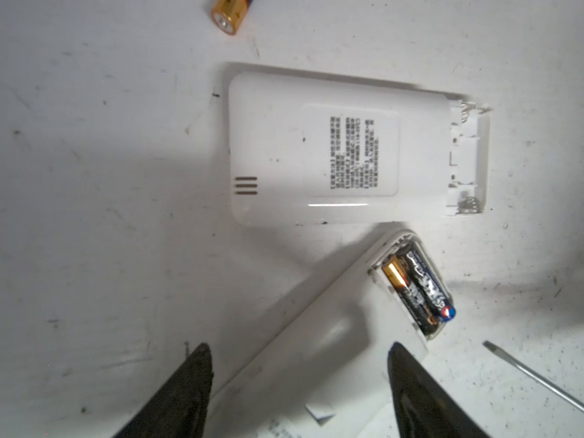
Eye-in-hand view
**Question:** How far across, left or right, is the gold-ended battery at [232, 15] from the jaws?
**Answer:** It's 0.022 metres to the left.

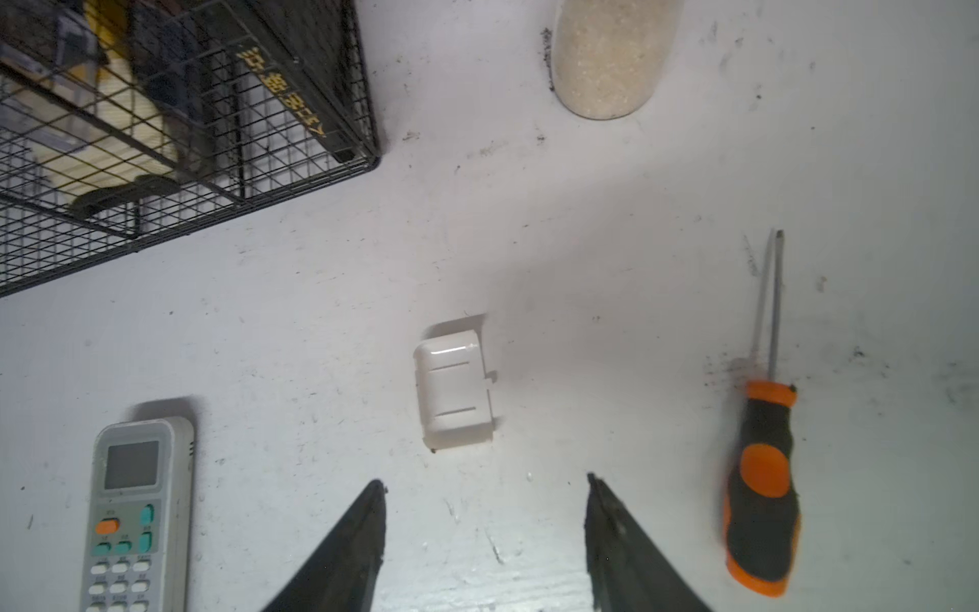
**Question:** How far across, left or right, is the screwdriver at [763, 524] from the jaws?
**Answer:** It's 0.113 metres to the right.

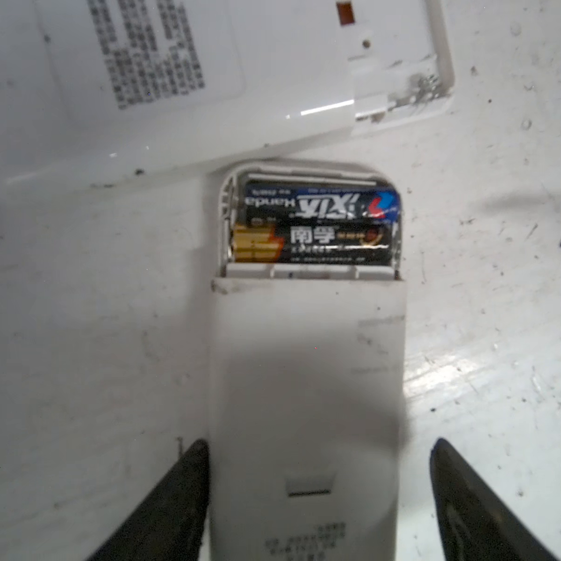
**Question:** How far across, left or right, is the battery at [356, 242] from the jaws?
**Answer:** It's 0.011 metres to the right.

